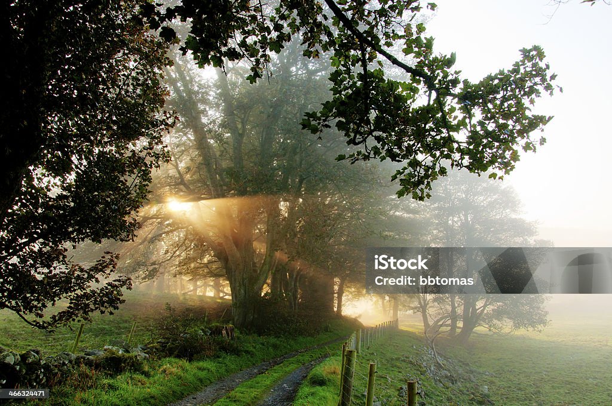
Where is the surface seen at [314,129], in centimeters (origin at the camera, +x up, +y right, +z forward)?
(93, 11, 422)

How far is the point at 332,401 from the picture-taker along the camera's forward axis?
923 centimetres

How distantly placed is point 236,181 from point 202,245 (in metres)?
6.85

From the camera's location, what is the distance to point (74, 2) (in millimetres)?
6047

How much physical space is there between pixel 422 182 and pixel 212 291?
2735 inches

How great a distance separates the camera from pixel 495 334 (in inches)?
1647

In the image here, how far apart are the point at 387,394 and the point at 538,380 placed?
51.5 feet

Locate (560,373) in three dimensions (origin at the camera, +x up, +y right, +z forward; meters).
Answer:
(-11.69, 17.46, 22.86)

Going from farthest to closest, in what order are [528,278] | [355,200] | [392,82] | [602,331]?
[602,331]
[528,278]
[355,200]
[392,82]

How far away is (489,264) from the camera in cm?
3092

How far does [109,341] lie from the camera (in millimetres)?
14430

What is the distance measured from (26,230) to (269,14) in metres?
18.9

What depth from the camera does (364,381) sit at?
1221cm

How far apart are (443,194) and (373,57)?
1361 inches

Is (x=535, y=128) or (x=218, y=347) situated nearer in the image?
(x=535, y=128)

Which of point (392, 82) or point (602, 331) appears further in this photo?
point (602, 331)

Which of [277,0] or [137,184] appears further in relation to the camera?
[277,0]

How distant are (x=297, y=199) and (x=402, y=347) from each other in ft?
45.2

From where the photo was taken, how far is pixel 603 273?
2809cm

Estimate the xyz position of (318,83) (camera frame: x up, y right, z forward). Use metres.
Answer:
(6.72, 0.72, 18.81)

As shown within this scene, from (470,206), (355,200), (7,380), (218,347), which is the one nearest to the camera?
(7,380)

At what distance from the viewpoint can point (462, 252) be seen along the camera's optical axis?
32.7 meters

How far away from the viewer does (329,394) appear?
9.52 meters
